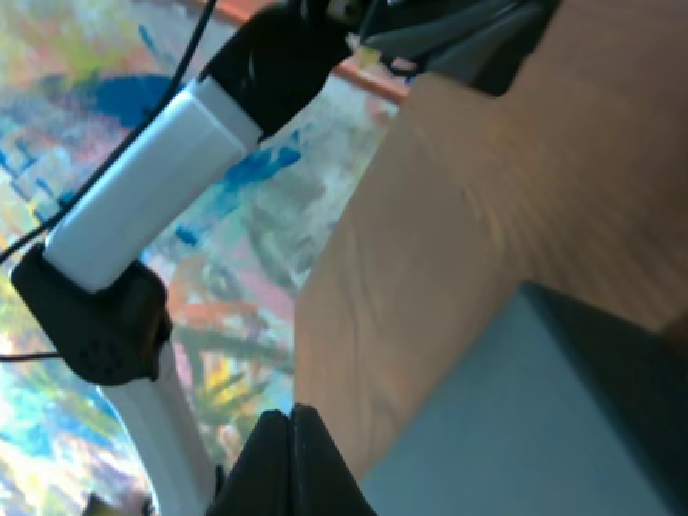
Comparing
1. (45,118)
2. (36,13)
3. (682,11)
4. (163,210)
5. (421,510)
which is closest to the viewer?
(421,510)

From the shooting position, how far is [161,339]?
428 millimetres

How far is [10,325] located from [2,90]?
2.247 feet

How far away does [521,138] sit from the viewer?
0.486m

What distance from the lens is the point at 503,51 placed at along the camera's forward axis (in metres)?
0.204

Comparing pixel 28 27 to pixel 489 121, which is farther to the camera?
pixel 28 27

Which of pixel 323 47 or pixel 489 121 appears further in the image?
pixel 489 121

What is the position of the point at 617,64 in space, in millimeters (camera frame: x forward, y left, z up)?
(401, -202, 145)

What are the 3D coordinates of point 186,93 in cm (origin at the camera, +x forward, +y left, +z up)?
(29.3, 9.5, 9.9)

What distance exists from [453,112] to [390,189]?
0.158 metres

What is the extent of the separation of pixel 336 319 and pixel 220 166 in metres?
0.493

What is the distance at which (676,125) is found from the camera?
32.8 centimetres

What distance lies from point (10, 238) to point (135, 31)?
66.4 cm

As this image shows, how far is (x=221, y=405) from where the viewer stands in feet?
5.463

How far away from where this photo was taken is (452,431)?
26.5 cm

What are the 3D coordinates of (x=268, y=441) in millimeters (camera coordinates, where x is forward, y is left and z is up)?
(78, 12, -29)

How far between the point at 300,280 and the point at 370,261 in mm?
681

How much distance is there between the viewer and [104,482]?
5.883ft

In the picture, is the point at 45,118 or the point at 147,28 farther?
the point at 45,118

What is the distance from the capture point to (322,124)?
1.157 meters

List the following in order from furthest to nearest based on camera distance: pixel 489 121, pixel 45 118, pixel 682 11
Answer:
pixel 45 118, pixel 489 121, pixel 682 11

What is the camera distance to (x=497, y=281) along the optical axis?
43.3cm

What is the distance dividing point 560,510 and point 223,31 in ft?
3.508
